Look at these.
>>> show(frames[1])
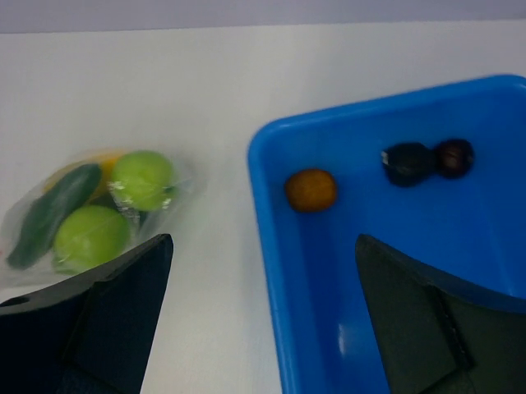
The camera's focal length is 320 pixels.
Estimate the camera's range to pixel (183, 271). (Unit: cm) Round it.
About 44 cm.
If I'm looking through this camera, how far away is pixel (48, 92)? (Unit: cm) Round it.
About 57 cm.
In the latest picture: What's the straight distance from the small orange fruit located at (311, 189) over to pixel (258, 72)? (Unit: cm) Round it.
About 24 cm.
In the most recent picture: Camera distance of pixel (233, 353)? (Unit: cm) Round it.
About 41 cm.
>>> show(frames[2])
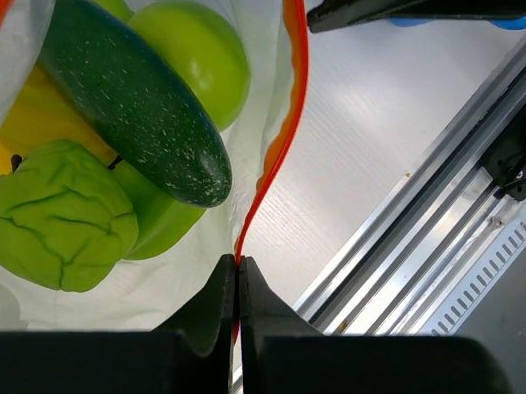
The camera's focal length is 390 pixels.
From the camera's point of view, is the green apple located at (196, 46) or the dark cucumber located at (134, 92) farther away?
The green apple.
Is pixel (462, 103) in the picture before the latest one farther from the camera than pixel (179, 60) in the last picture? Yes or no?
Yes.
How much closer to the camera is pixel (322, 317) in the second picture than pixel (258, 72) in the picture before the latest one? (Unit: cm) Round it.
14 cm.
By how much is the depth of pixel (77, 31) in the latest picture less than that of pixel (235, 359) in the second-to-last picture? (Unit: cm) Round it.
24 cm.
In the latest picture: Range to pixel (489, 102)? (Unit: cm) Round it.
About 41 cm.
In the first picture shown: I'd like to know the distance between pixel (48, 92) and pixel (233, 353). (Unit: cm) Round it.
About 55 cm.
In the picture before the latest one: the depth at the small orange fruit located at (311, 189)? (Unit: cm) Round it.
About 40 cm.
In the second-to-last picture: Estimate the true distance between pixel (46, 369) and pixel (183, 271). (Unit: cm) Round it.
About 39 cm.
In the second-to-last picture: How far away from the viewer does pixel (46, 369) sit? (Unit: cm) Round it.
About 7 cm.
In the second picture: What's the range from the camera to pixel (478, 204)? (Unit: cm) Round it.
About 42 cm.
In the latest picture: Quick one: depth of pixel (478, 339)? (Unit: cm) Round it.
About 44 cm.
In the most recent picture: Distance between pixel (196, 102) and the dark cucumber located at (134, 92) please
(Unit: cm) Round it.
About 3 cm.
